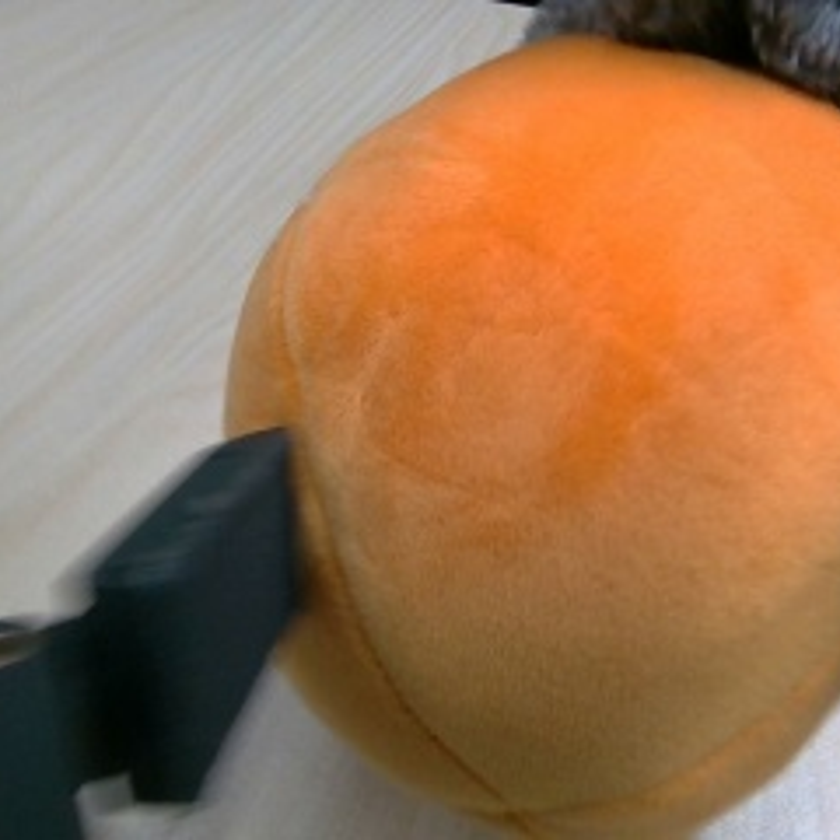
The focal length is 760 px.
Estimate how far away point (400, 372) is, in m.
0.081
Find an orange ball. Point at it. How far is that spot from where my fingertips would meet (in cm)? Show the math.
Where the fingertips would meet: pixel (579, 470), depth ≈ 11.4 cm
Orange ball: pixel (596, 404), depth ≈ 7.6 cm
Forward = object depth - fingertip depth = 7.6 - 11.4 = -3.8 cm
Right of the fingertips ≈ -0.1 cm
Down from the fingertips ≈ -0.9 cm
Straight-line distance = sqrt(forward^2 + right^2 + down^2) = sqrt((-3.8)^2 + (-0.1)^2 + (-0.9)^2) = 3.9 cm
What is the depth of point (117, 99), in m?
0.332
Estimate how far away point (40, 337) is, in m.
0.224
